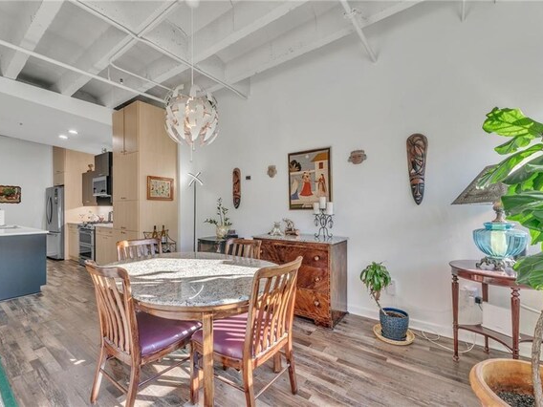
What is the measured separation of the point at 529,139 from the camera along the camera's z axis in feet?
3.65

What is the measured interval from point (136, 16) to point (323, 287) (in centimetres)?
325

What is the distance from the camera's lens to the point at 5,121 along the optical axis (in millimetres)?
4333

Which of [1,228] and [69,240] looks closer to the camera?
[1,228]

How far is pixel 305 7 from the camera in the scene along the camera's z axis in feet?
8.64

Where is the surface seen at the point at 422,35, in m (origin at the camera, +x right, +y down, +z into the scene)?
(1.54, -1.71, 2.58)

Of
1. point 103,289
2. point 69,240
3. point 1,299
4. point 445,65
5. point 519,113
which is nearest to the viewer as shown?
point 519,113

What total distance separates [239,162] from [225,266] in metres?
2.34

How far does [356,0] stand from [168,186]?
3.74 meters

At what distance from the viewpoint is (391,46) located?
2.74 metres

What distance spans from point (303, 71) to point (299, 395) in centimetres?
350

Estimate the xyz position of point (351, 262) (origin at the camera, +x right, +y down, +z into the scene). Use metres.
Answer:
(0.95, 0.70, 2.99)

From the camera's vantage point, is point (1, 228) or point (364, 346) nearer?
point (364, 346)

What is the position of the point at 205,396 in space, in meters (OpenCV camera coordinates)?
(-0.34, 0.99, 1.28)

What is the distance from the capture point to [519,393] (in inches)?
40.9

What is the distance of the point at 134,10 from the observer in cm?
239

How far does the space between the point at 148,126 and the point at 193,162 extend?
3.12 feet

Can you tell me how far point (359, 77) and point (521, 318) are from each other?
277cm

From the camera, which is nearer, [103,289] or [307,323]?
[103,289]

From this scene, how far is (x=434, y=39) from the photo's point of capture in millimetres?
2516

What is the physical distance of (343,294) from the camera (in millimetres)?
2900

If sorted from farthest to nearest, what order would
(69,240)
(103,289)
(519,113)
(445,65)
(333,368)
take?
(69,240), (445,65), (333,368), (103,289), (519,113)

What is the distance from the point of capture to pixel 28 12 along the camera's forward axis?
2.46m
